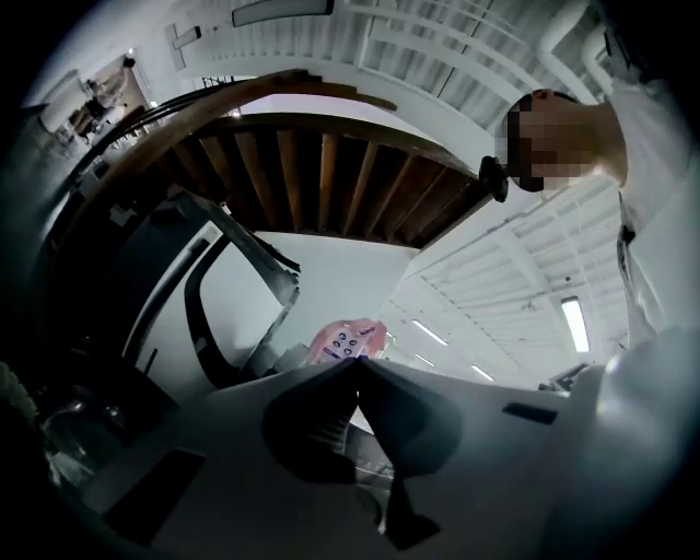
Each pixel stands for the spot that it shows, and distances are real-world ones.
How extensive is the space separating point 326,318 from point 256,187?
1479 millimetres

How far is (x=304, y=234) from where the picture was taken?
1848 millimetres

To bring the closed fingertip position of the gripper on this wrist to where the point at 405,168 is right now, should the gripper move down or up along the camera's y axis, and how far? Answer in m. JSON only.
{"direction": "up", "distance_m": 0.805}

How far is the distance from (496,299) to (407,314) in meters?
2.415

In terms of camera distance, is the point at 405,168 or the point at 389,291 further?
the point at 389,291

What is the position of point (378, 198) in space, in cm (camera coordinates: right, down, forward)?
(22.2, -69.9, 135.2)

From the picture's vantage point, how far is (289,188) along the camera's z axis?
1180mm

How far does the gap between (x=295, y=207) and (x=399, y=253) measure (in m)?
1.384

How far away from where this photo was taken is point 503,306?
1945 mm

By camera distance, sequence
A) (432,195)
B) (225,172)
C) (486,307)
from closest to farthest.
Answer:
1. (225,172)
2. (432,195)
3. (486,307)

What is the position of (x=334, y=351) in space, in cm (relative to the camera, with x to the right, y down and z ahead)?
(-4.8, 18.1, 38.2)

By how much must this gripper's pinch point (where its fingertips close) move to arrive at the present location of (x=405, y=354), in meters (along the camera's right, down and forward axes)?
(1.385, 2.028, 4.003)

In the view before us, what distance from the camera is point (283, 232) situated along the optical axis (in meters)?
1.791

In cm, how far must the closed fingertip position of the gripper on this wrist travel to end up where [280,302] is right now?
52.2

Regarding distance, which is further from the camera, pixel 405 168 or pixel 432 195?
pixel 432 195

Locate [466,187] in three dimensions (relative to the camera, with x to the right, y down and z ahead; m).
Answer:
(0.900, -0.725, 1.067)

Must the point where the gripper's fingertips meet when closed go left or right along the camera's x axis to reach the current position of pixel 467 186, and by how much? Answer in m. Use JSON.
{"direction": "right", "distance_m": 0.895}

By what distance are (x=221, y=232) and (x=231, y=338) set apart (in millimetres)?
334

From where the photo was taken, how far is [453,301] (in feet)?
8.911

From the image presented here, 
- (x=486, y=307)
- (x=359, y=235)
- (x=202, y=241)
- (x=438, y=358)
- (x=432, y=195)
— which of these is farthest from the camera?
(x=438, y=358)

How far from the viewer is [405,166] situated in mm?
966

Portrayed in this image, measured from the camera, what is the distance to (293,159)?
98.0 cm

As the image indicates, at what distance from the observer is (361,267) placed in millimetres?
1984

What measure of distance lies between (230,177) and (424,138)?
150.9cm

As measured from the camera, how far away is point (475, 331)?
115.99 inches

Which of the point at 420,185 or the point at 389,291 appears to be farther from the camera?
the point at 389,291

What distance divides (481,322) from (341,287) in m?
2.783
